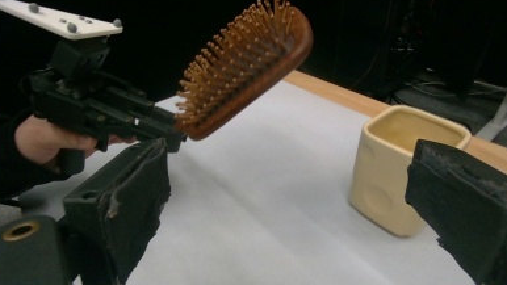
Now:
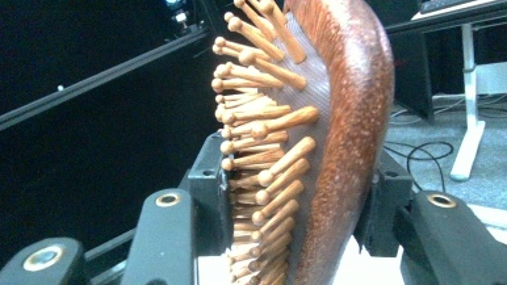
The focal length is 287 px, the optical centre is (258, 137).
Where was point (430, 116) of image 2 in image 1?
[463, 95]
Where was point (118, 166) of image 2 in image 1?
[149, 19]
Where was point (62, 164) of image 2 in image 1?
out of view
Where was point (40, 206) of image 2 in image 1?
hidden
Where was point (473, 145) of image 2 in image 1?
[492, 132]
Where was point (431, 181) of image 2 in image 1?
hidden
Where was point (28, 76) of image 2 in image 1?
out of view
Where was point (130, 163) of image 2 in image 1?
[161, 22]
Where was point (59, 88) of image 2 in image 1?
out of view
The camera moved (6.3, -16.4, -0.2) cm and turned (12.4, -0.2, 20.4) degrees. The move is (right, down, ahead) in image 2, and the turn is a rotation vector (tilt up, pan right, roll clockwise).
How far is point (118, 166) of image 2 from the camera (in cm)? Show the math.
In image 1: (149, 19)
Lens distortion: small
With the camera's turn undone = (149, 19) rotated by (-12.4, 0.2, -20.4) degrees = (133, 127)
Parallax in y = 127 - 166 = -39 px
Pixels from centre = 127 - 137 = -10 px
Depth = (focal length × move down - pixels from centre × move ahead) / parallax = (287 × (-16.4) - (-10) × (-0.2)) / (-39) = (-4706.8 - 2) / (-39) = -4708.8 / (-39) = 120.7 cm
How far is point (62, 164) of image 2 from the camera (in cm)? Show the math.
In image 1: out of view, so can't triangulate
Depth by eye ≈ 106.1 cm
